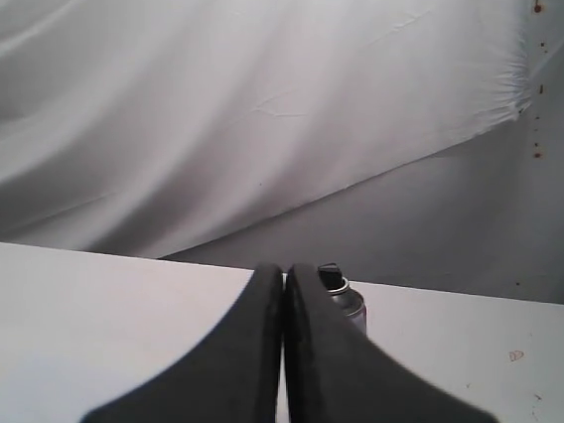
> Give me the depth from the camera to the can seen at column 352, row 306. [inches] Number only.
16.4
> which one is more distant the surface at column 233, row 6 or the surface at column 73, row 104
surface at column 73, row 104
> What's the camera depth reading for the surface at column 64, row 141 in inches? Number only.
45.6
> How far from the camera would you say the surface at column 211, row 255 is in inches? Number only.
45.7
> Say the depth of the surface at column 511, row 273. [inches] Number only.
38.0
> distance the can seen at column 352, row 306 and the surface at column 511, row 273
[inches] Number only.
26.4
